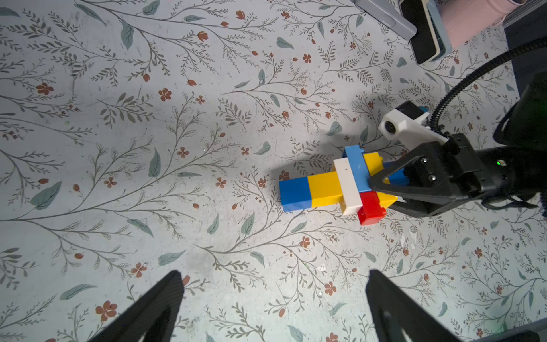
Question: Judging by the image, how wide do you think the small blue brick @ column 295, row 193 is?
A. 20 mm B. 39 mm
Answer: B

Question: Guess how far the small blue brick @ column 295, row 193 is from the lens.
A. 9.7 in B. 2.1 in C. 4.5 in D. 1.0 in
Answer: A

